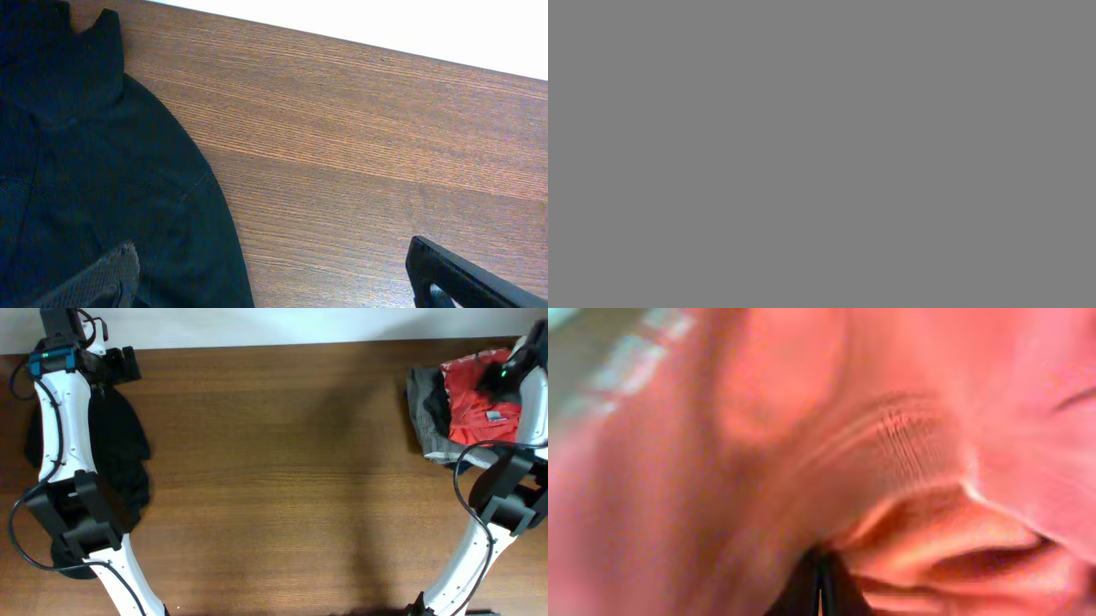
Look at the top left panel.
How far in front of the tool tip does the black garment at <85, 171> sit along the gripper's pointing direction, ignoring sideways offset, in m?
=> around 0.151 m
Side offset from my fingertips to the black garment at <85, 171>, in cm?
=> 17.4 cm to the left
